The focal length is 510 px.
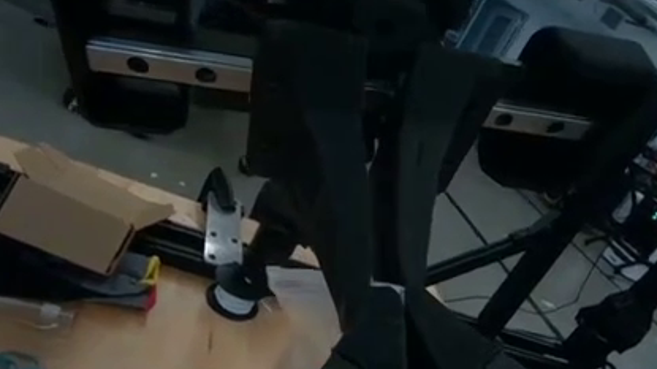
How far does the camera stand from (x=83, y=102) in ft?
0.56

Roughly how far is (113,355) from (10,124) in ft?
6.85

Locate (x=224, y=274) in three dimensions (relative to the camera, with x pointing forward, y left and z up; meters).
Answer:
(0.630, 0.127, -0.111)

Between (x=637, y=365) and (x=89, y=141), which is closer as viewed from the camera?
(x=89, y=141)

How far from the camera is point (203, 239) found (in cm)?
68.8

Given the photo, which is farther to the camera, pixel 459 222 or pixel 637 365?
pixel 459 222

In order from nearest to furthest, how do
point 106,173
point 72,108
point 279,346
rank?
1. point 279,346
2. point 106,173
3. point 72,108

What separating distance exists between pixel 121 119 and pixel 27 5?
125.58 inches

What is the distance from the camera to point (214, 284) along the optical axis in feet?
2.06

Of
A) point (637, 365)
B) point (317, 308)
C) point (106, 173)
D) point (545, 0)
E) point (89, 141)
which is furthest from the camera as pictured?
point (545, 0)

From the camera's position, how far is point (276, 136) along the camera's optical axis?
159mm

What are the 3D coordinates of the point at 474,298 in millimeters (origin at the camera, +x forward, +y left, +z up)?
(2879, -842, -658)

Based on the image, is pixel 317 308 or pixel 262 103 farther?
pixel 317 308

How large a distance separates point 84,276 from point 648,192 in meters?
5.47

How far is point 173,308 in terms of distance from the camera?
1.872 ft

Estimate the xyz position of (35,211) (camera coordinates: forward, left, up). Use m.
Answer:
(0.449, 0.250, -0.024)

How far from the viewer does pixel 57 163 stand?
63.6 centimetres

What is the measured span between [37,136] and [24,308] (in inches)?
78.18

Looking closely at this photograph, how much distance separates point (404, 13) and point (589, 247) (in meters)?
5.62

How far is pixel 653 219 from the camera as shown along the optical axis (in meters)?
4.78

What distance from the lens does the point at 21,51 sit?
9.418 ft

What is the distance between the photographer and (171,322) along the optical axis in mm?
549

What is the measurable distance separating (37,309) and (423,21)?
18.31 inches
